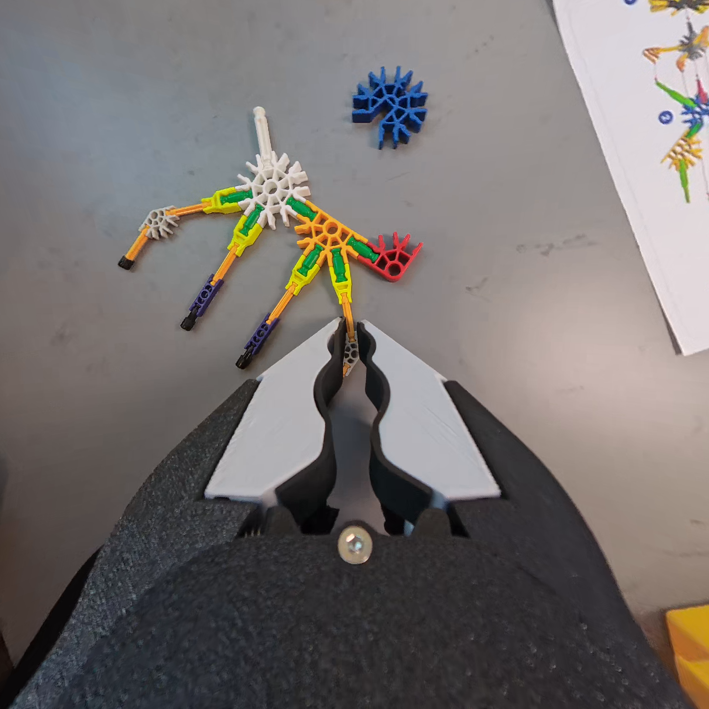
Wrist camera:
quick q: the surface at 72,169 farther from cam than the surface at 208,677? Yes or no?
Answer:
yes
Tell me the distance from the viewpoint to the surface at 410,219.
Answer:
15 cm
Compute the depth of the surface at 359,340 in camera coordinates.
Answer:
14 cm
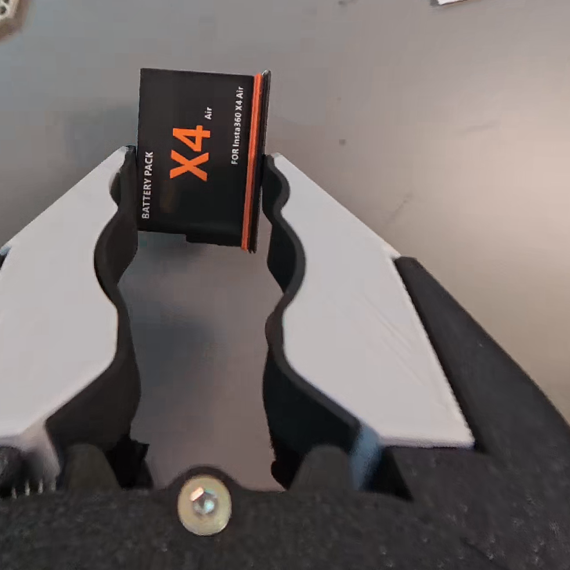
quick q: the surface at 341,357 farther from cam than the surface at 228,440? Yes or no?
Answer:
no
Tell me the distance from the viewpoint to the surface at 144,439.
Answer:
18 cm
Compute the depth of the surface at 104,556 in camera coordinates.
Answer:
5 cm
